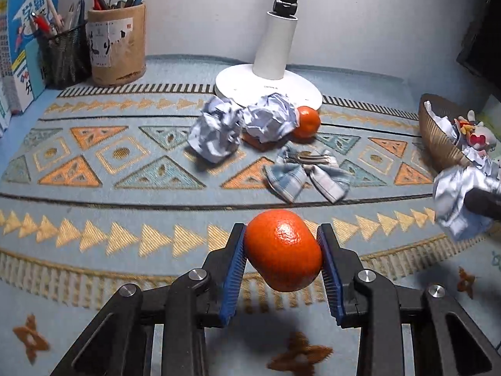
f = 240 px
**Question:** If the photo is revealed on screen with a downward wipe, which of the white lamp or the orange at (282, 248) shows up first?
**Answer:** The white lamp

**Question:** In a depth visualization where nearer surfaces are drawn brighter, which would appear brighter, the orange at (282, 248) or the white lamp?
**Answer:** The orange

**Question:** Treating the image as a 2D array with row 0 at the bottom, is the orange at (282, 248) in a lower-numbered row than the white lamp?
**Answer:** Yes

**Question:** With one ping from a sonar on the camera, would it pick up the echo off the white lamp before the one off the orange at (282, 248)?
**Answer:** No

